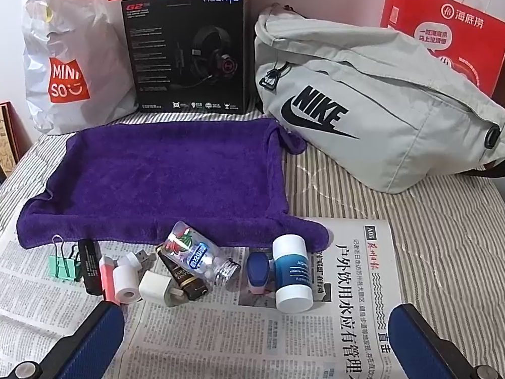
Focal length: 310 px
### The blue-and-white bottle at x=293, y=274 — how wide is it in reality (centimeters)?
Approx. 3.4 centimetres.

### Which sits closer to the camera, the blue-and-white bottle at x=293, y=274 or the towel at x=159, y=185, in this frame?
The blue-and-white bottle.

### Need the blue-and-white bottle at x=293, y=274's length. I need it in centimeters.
Approx. 8.1 centimetres.

